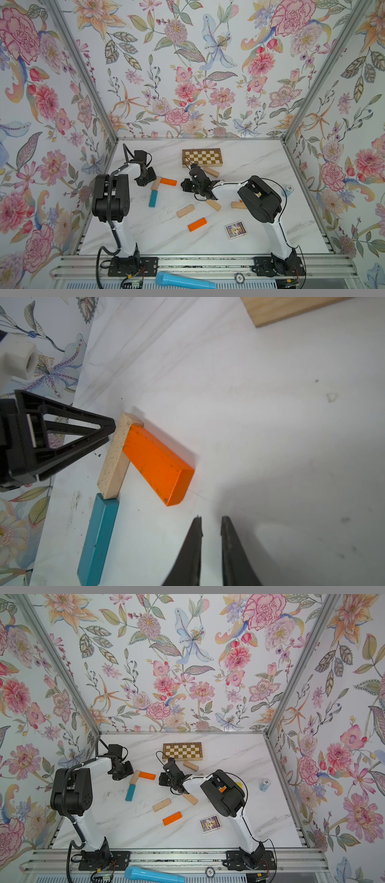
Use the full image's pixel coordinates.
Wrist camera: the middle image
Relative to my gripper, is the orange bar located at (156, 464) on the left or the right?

Left.

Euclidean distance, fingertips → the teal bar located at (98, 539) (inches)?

The gap is 5.7 inches.

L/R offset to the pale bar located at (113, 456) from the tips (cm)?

10.3 centimeters to the left to line up with the pale bar located at (113, 456).

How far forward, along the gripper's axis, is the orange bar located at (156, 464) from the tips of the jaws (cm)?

4.0 centimeters in the pointing direction.

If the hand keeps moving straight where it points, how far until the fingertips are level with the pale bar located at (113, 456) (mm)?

Something like 81 millimeters.

